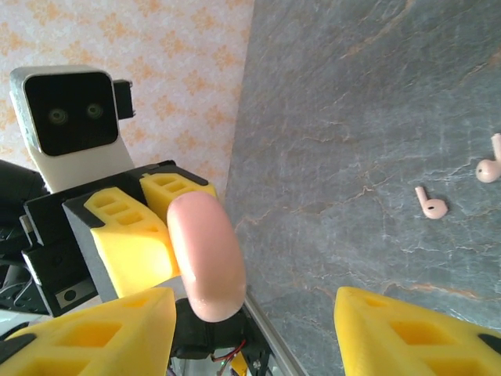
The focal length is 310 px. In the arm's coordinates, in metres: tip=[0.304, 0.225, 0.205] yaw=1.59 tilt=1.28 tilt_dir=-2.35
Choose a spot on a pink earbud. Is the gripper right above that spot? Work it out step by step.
Pink earbud: pixel (434, 207)
Spot straight below the gripper: right of the picture
Offset right in the picture ≈ -0.065 m
Offset up in the picture ≈ 0.059 m
Picture right, in the arm's axes = (cos(yaw), sin(yaw)) = (cos(1.59), sin(1.59)) = (-0.019, 1.000)
Picture up, in the arm's axes = (-sin(yaw), cos(yaw)) = (-1.000, -0.019)
Move = offset right · picture right + offset up · picture up = -0.065 · (-0.019, 1.000) + 0.059 · (-1.000, -0.019) = (-0.058, -0.066) m
New position = tip + move = (0.304, 0.225) + (-0.058, -0.066) = (0.246, 0.159) m
Length of the move = √((-0.058)² + (-0.066)²) = 0.088 m
Lined up (within 0.02 m)? 0.088 ≥ 0.02, so no
